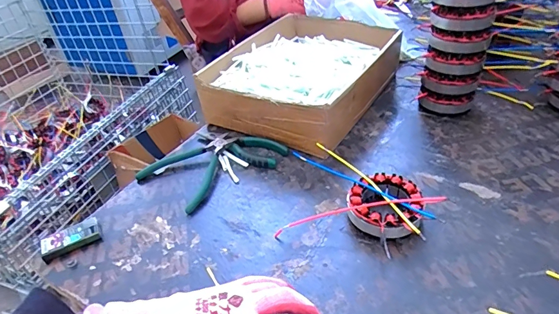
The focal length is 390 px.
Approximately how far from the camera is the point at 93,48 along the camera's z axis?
1.49 meters

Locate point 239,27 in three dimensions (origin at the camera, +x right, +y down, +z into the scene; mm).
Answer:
(-101, -323, 977)

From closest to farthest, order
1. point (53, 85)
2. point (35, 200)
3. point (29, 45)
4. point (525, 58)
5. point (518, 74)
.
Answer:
point (525, 58) < point (518, 74) < point (35, 200) < point (29, 45) < point (53, 85)

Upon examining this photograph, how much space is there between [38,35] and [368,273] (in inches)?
66.06

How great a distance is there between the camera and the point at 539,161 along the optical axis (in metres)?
0.53

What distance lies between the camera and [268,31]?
74.8cm

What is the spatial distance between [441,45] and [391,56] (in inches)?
4.62

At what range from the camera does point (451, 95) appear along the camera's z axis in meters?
0.62

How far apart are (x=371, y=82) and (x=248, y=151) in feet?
0.75

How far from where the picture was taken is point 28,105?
5.587 feet

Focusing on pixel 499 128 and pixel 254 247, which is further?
pixel 499 128

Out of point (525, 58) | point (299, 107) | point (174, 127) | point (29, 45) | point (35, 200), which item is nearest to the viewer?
point (299, 107)

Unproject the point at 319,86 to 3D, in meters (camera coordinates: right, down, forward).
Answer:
(0.062, -0.110, 0.608)

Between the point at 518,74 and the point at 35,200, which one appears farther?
the point at 35,200

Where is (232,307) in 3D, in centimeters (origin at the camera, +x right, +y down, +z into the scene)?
(-3.8, 12.1, 31.2)

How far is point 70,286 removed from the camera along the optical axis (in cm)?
43.4

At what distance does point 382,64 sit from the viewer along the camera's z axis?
660 millimetres

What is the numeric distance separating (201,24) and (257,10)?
159 millimetres

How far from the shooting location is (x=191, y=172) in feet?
1.89

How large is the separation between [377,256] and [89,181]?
0.92 metres

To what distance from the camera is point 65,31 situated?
4.932 ft

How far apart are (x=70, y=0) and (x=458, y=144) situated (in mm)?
1373

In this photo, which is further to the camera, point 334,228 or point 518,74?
point 518,74
